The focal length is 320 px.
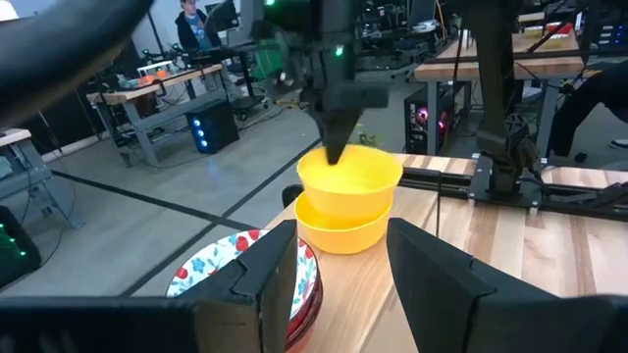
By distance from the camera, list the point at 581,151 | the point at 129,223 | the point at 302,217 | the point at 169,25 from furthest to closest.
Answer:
the point at 169,25 > the point at 129,223 > the point at 581,151 > the point at 302,217

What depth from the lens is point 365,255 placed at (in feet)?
1.190

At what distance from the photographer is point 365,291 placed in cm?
31.8

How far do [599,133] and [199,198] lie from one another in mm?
3071

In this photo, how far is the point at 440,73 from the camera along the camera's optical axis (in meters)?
1.774

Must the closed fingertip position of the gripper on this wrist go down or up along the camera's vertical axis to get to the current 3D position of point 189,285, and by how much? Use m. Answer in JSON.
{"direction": "down", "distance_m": 0.069}

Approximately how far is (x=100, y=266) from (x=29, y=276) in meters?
0.492

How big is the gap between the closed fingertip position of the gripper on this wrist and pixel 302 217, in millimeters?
262

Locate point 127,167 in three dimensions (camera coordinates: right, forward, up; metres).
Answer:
(-2.101, 3.511, 0.140)

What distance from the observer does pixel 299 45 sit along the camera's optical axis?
0.349 meters

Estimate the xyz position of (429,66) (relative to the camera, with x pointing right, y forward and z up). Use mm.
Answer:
(668, 1867, 671)

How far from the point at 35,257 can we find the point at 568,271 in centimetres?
283.9

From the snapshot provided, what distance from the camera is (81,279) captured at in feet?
6.422

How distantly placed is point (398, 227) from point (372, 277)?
0.834 ft

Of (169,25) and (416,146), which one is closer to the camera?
(416,146)

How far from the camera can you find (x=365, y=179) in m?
0.412

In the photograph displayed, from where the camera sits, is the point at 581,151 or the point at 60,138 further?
the point at 60,138

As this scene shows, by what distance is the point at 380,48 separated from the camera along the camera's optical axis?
172.54 inches

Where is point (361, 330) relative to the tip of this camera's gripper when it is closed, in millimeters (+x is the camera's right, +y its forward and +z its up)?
(30, 171, -115)

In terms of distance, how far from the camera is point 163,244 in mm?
2130

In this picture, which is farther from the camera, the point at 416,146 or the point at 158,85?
the point at 158,85

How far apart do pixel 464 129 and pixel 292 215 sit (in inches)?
102.66

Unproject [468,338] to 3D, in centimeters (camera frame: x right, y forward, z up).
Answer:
(3.0, 6.1, -3.1)

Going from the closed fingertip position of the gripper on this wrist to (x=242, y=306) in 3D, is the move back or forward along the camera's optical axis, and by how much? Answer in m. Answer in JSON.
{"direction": "back", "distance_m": 0.059}

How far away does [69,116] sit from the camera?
4168 millimetres

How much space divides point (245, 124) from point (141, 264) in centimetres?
246.9

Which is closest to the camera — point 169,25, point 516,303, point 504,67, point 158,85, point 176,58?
point 516,303
